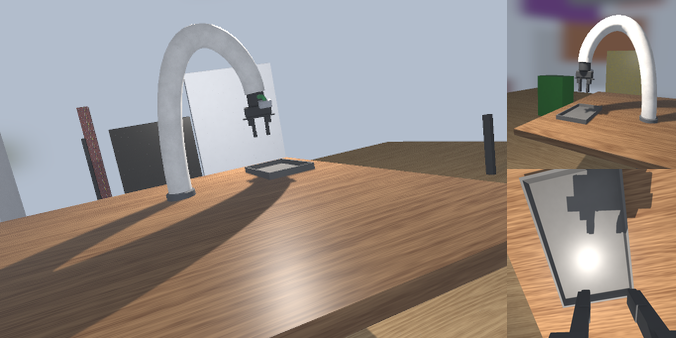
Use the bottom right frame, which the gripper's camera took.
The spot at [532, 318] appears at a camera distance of 125.2 cm.
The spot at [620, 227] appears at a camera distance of 21.9 cm.
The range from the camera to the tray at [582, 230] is 22.2 cm.
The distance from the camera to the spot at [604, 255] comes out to 23.7 cm.
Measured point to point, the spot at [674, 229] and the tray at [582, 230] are 18.7 cm apart.
